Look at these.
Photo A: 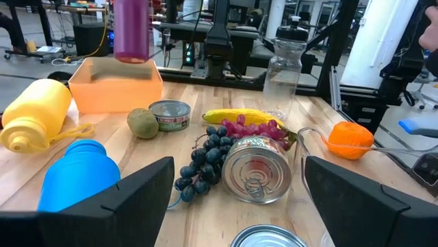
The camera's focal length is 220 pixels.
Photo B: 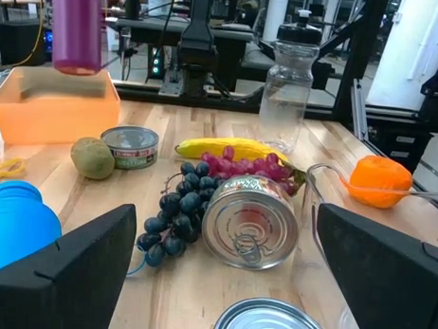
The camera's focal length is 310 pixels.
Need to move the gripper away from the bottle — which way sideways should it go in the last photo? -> right
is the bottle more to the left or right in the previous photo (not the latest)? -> left
